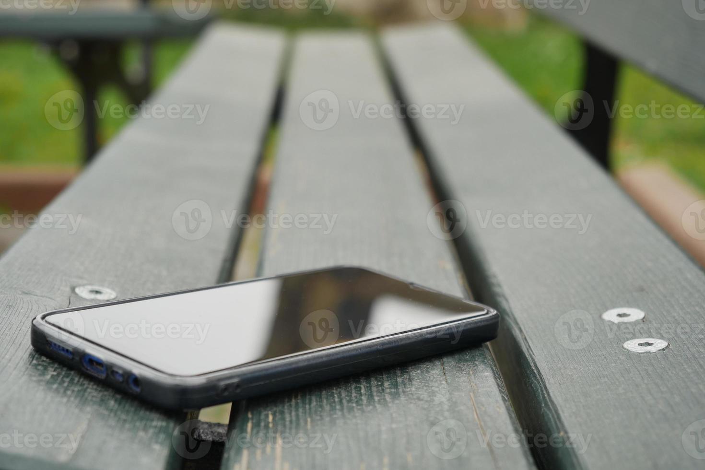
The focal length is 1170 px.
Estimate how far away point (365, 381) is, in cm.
38.2
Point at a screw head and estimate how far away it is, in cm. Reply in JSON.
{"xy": [623, 315], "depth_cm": 42.4}
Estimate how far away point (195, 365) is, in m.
0.362
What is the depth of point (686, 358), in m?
0.391
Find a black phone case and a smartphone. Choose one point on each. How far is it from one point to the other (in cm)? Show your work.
Black phone case: pixel (264, 369), depth ≈ 36.6 cm
Smartphone: pixel (257, 334), depth ≈ 38.8 cm
Gap across the image ≈ 1.0 cm
Depth gap = 38.8 - 36.6 = 2.2 cm
Total distance = sqrt(gap across the image^2 + depth gap^2) = sqrt(1.0^2 + 2.2^2) = 2.4 cm
